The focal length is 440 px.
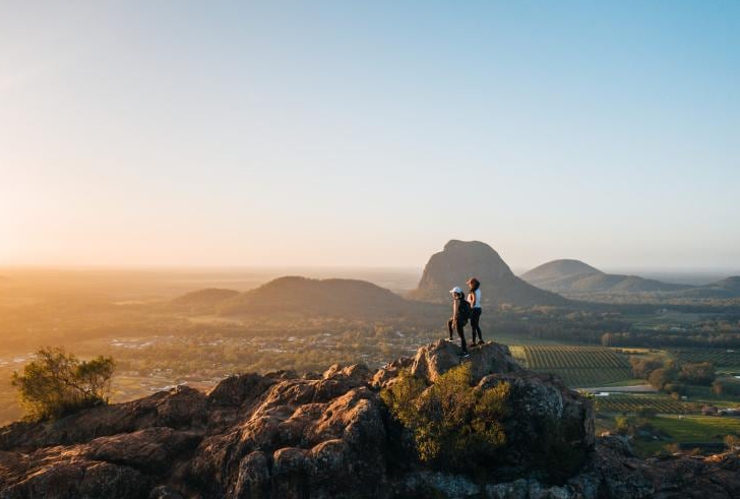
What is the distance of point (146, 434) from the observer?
2658 centimetres

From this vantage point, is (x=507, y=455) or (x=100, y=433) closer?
(x=507, y=455)

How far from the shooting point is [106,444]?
25.6 m

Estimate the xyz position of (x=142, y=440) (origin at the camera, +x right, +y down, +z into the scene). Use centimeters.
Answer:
(-1352, 1149, 2592)

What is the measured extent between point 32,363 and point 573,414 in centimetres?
3917

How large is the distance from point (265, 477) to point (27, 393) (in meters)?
22.6

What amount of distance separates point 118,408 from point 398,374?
20.6 m

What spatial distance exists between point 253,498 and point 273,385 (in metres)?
11.2

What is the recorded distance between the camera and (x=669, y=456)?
2942 centimetres

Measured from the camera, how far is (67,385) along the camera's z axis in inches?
1320

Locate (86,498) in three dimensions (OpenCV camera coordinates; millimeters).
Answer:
(-14602, 12949, 22448)

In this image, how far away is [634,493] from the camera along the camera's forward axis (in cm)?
2462

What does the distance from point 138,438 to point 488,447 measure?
20.6m

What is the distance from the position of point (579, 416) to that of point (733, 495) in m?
8.87

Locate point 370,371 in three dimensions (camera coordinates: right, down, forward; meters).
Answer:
(0.05, 10.49, 36.86)

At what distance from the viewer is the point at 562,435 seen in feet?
82.5

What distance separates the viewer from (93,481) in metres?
22.9

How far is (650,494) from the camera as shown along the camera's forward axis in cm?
2470

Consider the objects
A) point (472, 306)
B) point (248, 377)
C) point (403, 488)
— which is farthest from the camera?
point (248, 377)

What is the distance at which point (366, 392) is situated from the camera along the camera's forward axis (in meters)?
27.9

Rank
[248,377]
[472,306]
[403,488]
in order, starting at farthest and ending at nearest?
[248,377], [472,306], [403,488]

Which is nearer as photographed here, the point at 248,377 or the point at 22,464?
the point at 22,464

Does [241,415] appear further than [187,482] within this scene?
Yes
